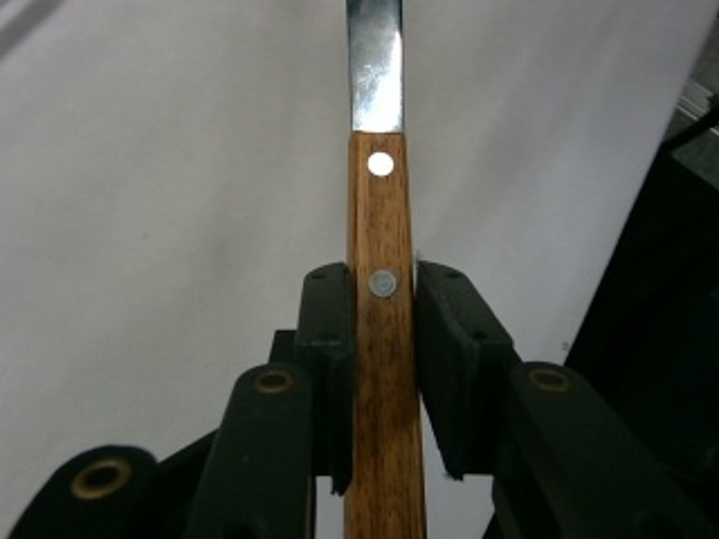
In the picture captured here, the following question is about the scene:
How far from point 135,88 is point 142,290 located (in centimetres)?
7.2

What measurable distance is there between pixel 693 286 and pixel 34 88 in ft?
0.936

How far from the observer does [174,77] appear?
0.170 metres

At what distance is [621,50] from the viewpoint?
0.723 feet

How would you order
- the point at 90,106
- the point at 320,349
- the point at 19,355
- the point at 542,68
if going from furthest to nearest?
the point at 542,68
the point at 90,106
the point at 19,355
the point at 320,349

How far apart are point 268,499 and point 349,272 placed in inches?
2.08

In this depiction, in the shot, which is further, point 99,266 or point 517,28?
point 517,28

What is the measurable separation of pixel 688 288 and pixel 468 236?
0.422 feet

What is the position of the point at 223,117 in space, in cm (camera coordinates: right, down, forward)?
(-4.8, -5.4, 17.1)

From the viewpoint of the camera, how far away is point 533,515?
62mm

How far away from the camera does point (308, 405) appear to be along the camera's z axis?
2.46 inches

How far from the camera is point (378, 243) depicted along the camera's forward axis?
0.090m

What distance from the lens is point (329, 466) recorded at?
0.242ft

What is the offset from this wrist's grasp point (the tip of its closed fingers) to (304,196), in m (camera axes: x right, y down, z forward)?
(-0.025, -0.033, 0.057)

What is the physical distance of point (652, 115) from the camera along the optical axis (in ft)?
0.706

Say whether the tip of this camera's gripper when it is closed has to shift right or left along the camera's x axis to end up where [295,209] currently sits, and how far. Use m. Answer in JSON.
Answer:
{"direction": "left", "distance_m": 0.028}

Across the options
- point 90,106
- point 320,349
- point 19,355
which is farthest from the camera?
point 90,106

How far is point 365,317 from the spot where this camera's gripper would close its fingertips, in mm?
27

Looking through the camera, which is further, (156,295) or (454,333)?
(156,295)

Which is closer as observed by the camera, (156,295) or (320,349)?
(320,349)

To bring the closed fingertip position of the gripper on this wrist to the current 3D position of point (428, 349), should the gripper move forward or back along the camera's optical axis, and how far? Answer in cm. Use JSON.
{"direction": "back", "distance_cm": 2.8}

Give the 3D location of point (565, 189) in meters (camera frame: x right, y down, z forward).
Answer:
(0.081, -0.032, 0.196)

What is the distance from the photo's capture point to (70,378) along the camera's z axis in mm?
140

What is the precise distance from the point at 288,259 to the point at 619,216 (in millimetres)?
134

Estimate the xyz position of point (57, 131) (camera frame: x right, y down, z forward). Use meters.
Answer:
(-0.100, -0.046, 0.156)

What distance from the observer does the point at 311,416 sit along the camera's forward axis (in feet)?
0.201

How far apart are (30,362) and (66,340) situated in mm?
11
